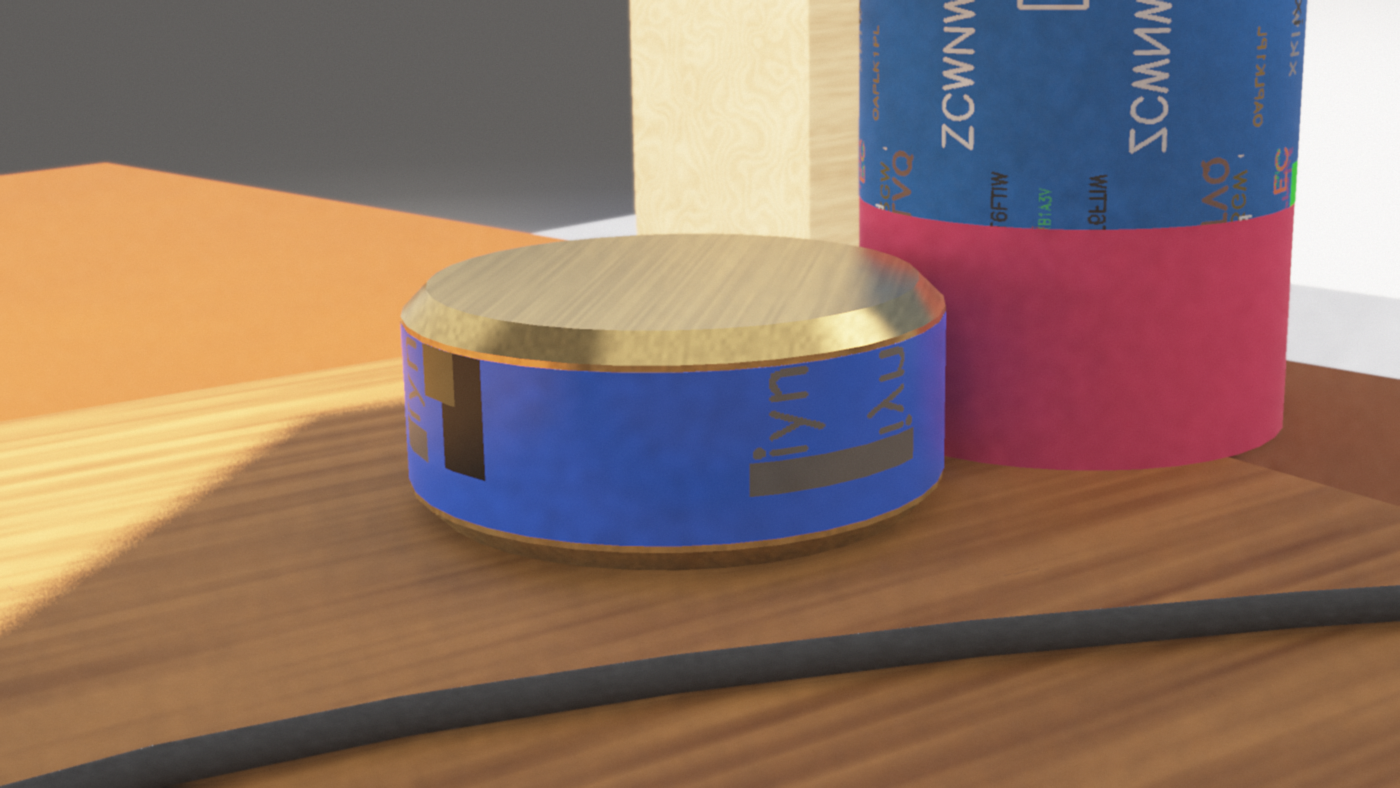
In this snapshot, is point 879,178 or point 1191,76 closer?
point 1191,76

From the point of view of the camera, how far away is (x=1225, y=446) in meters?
0.329

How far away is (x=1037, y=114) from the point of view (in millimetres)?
311

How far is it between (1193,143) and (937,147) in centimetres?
4.1

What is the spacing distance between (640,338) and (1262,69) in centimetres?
11.6

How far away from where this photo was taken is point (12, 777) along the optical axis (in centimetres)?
21.9

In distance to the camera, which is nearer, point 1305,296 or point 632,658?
point 632,658

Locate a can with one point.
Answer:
(674, 398)

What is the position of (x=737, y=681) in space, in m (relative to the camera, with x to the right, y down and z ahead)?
(0.005, 0.035, 0.238)

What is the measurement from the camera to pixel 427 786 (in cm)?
21.5

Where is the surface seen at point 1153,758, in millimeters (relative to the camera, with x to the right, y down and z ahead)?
(50, 40, 219)

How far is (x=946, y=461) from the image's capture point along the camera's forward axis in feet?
1.085

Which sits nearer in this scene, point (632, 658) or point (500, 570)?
point (632, 658)

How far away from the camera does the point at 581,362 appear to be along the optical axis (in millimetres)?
271

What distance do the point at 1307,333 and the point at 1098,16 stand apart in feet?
14.702

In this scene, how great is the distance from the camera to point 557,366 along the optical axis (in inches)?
10.72

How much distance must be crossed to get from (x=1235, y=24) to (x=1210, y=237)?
0.034 m

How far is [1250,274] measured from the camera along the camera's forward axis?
1.064 feet
